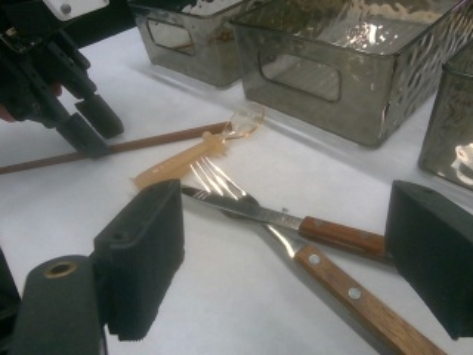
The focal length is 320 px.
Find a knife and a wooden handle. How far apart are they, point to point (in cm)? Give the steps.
Knife: at (346, 238), depth ≈ 18.6 cm
Wooden handle: at (388, 326), depth ≈ 14.8 cm
Offset in the image plane ≈ 3.4 cm
Depth offset = 18.6 - 14.8 = 3.8 cm
Distance = √(offset in the image plane² + depth offset²) = √(3.4² + 3.8²) = 5.1 cm
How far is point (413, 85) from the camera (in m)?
0.245
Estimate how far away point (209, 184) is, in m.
0.248
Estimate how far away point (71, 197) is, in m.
0.257
